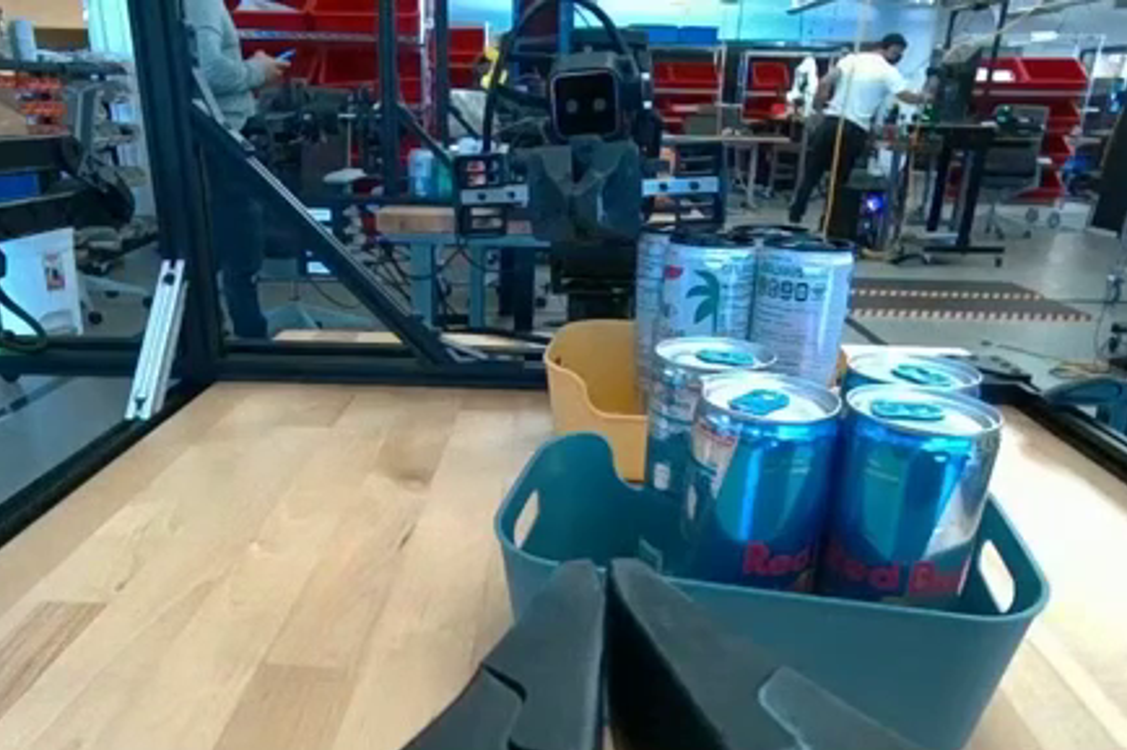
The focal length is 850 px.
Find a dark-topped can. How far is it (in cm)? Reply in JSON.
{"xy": [920, 432], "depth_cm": 27.3}
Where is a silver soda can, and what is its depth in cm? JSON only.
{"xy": [803, 268], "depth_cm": 49.8}
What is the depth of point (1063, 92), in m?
4.51
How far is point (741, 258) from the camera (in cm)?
51.1
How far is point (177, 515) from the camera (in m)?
0.52
